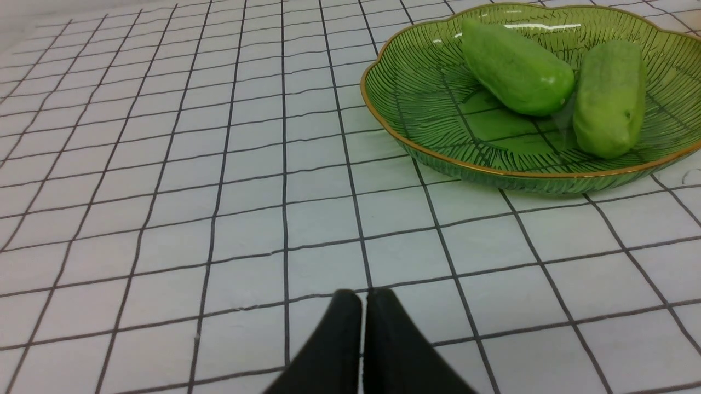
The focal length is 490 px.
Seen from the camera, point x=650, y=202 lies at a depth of 30 centimeters.
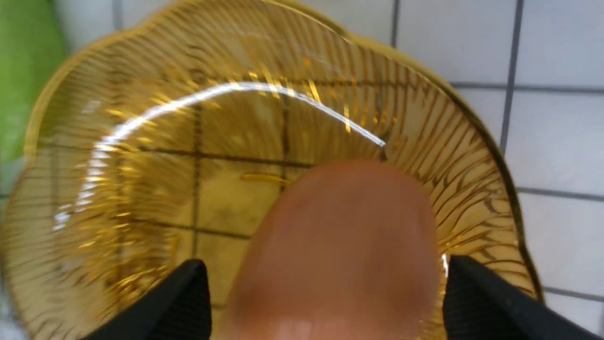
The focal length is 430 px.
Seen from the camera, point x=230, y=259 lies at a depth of 22 centimeters.
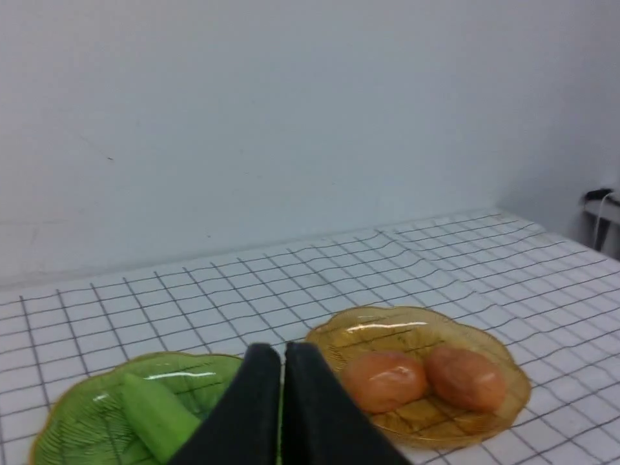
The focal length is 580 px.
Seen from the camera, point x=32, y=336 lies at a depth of 70 centimeters.
